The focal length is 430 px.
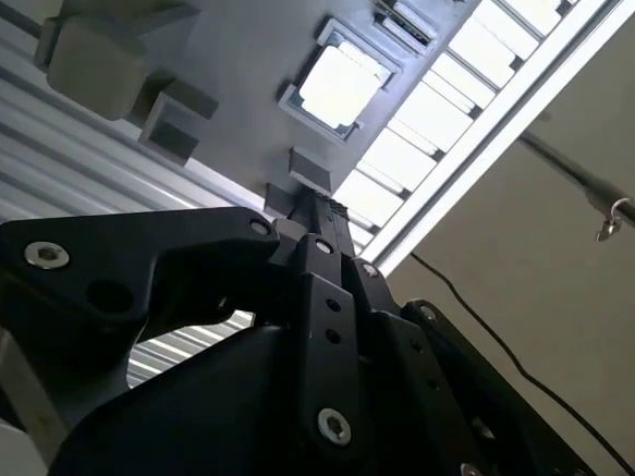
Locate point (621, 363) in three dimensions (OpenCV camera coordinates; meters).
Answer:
(1.190, 0.491, 1.711)

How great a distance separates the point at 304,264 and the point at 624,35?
4.296 feet

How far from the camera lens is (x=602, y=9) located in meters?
0.281

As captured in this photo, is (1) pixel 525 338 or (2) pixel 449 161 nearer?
(2) pixel 449 161

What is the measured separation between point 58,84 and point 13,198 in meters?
0.235

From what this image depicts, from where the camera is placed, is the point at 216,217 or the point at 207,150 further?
the point at 207,150

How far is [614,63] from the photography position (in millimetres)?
1090

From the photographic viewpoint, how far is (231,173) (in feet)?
1.068

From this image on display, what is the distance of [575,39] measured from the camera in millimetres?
290

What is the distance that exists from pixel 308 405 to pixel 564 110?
1323 mm

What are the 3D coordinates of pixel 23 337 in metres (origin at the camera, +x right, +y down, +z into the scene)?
(-0.046, 0.015, 0.065)

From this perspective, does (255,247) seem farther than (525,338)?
No

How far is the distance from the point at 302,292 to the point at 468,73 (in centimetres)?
26.4

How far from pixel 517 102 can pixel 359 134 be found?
117mm

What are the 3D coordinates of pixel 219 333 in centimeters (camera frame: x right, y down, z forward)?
(-9.7, 9.5, 42.4)

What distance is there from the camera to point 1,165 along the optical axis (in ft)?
1.044

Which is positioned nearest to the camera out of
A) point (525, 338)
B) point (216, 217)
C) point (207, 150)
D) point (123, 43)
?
point (216, 217)

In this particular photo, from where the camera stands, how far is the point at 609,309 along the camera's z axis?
154.4cm

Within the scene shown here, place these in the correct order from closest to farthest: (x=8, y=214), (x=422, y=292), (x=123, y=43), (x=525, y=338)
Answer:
1. (x=123, y=43)
2. (x=8, y=214)
3. (x=422, y=292)
4. (x=525, y=338)

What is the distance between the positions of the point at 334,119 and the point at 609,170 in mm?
1276

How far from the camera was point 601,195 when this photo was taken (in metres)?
0.475

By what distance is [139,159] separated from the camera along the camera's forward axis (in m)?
0.322

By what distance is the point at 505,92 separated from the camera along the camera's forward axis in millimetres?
306
